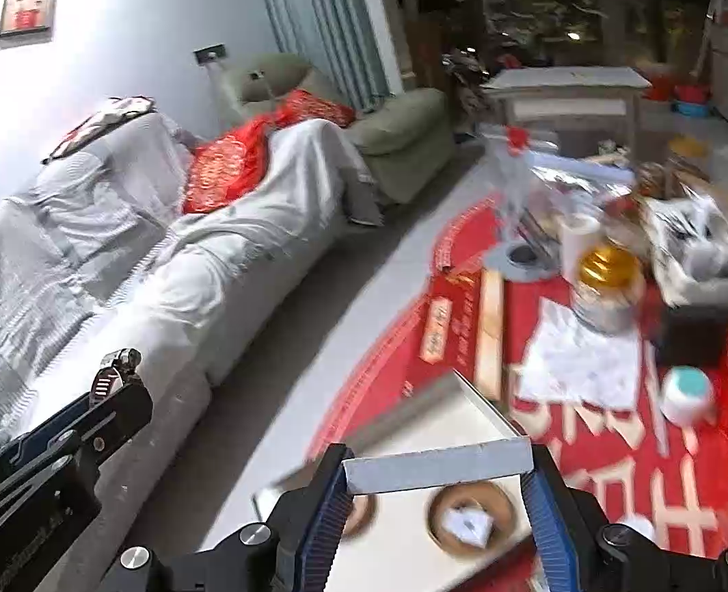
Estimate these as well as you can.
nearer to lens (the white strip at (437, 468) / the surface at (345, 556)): the white strip at (437, 468)
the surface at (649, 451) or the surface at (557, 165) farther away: the surface at (557, 165)
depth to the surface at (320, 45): 242.0 centimeters
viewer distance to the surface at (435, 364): 54.1 centimeters
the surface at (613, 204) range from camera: 60.9 centimeters
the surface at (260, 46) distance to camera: 241.9 centimeters
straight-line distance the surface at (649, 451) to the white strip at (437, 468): 40.7 centimeters
